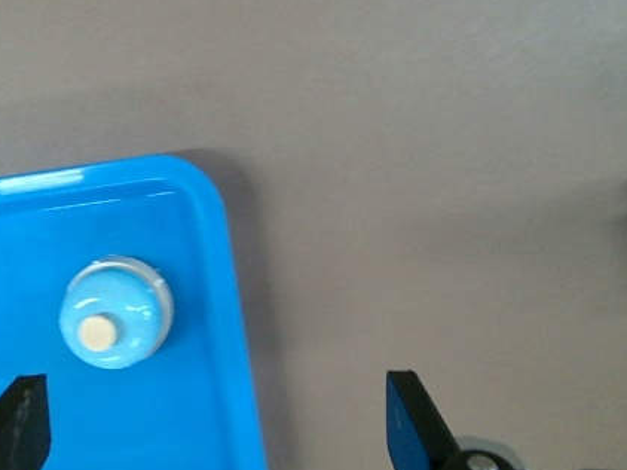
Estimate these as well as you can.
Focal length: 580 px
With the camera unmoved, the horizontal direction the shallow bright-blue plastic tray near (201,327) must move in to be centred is right.
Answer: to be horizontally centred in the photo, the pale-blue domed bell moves right.
